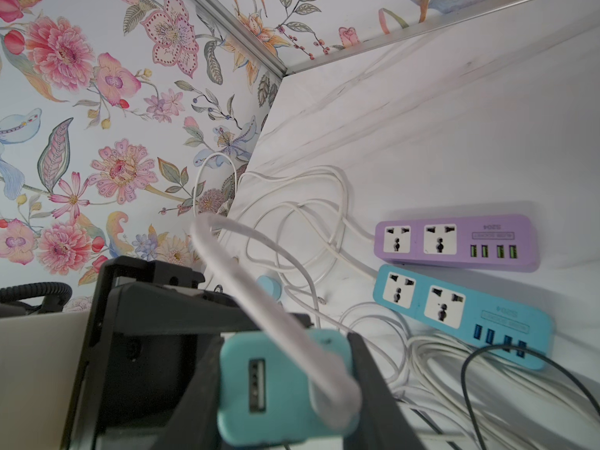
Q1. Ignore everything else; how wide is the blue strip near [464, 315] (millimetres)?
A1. 48 millimetres

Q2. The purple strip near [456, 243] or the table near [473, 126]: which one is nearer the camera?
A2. The purple strip

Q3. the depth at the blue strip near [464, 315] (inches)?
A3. 10.4 inches

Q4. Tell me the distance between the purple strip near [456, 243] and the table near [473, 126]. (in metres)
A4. 0.160 metres

